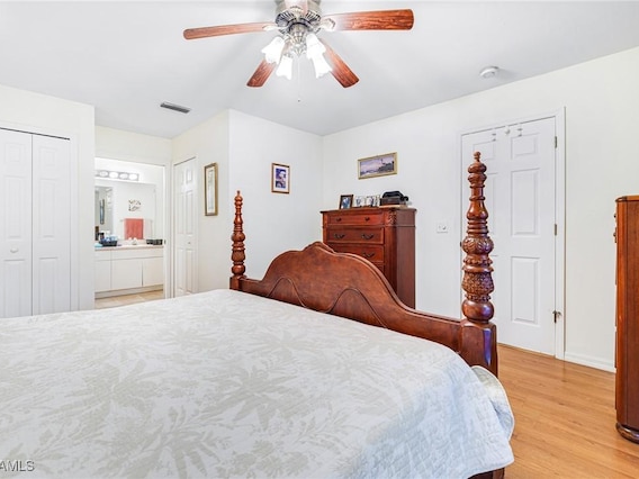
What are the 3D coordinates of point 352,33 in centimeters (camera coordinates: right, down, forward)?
(21, -132, 205)

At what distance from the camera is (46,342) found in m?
1.18

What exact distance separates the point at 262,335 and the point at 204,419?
21.3 inches

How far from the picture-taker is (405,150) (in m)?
3.55

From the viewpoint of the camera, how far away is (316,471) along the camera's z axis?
58 centimetres

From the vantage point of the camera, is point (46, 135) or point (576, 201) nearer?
point (576, 201)

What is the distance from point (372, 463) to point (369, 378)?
0.23 metres

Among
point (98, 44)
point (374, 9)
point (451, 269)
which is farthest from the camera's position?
point (451, 269)

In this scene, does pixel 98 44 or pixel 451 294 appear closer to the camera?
pixel 98 44

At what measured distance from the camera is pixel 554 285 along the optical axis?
2676 millimetres

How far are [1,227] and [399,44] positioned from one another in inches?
146

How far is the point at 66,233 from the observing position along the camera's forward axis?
125 inches

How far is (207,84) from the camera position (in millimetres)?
2829

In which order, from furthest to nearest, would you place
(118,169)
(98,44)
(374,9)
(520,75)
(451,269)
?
(118,169) → (451,269) → (520,75) → (98,44) → (374,9)

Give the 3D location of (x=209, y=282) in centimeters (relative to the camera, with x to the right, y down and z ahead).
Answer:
(-129, 51, 374)

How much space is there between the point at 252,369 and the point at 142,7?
2118mm

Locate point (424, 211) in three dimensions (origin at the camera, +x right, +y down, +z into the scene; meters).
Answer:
(1.12, -0.29, 3.41)

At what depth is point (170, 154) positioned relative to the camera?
4566mm

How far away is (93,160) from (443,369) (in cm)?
381

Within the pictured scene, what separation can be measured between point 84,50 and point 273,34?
1.39 m

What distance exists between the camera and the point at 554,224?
105 inches

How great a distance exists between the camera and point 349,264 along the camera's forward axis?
1.56 metres

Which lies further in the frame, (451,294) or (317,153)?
(317,153)
